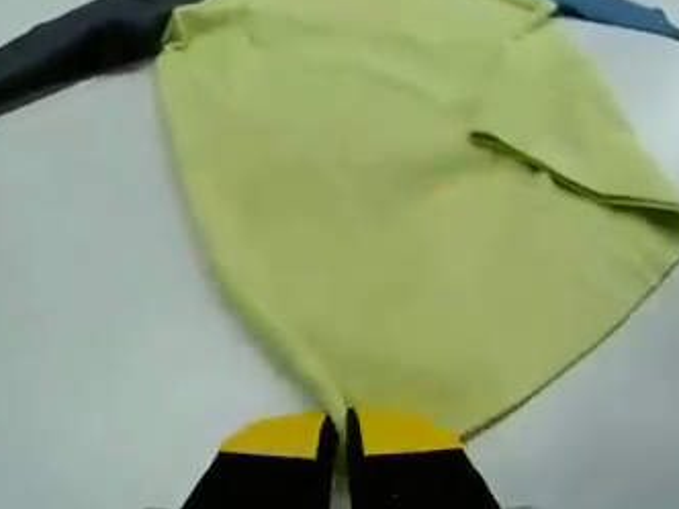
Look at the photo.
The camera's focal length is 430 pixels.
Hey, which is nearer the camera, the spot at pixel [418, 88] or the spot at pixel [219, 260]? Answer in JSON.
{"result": "spot at pixel [219, 260]"}
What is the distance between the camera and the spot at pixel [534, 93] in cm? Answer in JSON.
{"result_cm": 22.6}
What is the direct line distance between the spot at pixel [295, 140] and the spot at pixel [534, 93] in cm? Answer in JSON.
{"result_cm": 14.9}
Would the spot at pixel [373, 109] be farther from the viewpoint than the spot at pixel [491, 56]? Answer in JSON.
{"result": false}
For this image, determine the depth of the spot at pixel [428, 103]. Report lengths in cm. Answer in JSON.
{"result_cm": 20.9}
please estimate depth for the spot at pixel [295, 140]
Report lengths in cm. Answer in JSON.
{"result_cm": 18.3}
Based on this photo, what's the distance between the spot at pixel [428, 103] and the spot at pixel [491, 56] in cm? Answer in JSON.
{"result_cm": 8.1}
